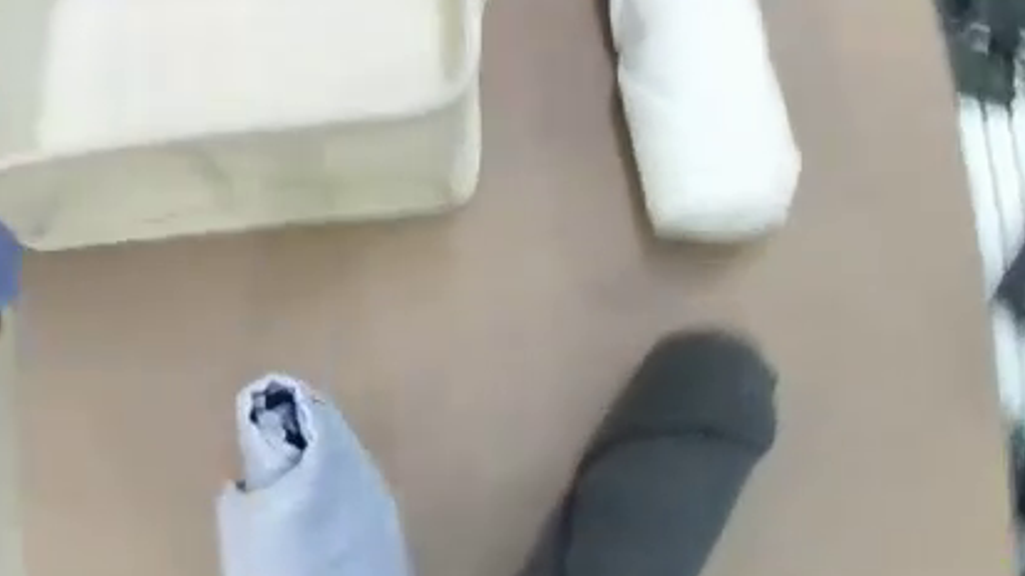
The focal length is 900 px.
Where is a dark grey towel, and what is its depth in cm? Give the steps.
Position in the image: (609, 572)
Edges: (573, 482), (706, 555)
Apparent size = sqrt((706 - 573)^2 + (555 - 482)^2) = 152 px
True size: about 7.5 cm
Distance from the camera = focal length * true size / apparent size = 900 * 7.5 / 152 = 44.4 cm
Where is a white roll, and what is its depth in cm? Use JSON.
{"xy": [698, 85], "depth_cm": 44.3}
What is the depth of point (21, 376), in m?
0.461
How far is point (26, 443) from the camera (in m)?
0.459
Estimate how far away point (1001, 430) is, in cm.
52.4
